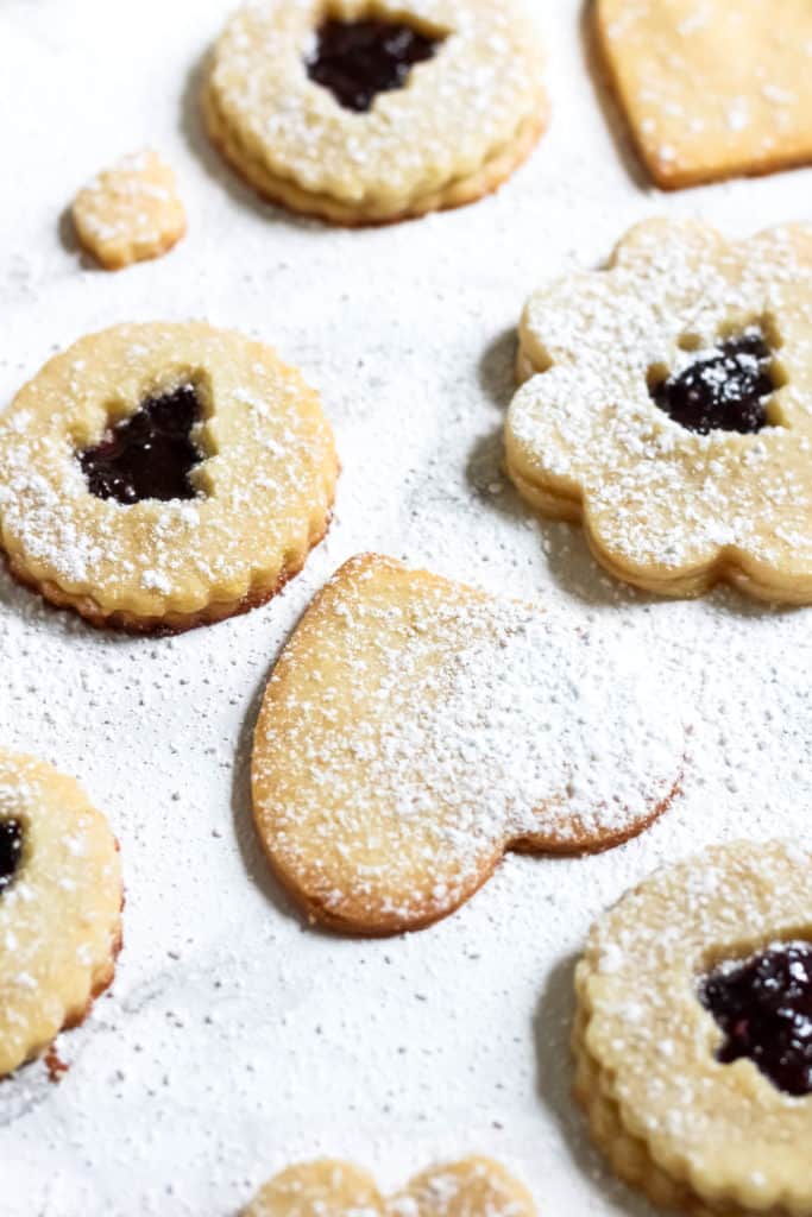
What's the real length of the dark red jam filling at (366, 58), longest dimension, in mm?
23 millimetres
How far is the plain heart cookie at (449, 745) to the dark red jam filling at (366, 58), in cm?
13.4 centimetres
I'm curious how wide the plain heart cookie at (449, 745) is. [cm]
6.1 centimetres
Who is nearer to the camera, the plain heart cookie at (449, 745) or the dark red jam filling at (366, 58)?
the plain heart cookie
